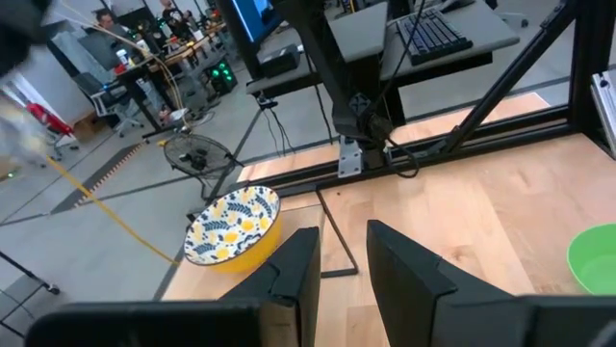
<question>If you want to line up with the green bowl at pixel [591, 253], is it a left or a right move?
(A) left
(B) right</question>
<answer>B</answer>
<question>Tell me the sideways distance I'd have to cover to line up with the blue-white-yellow floral mini bowl at pixel [236, 229].
(A) right by 104 mm
(B) left by 104 mm</question>
<answer>B</answer>
<question>in gripper frame, up/down to the green bowl at pixel [591, 253]?
(A) up by 151 mm
(B) down by 151 mm</question>
<answer>B</answer>
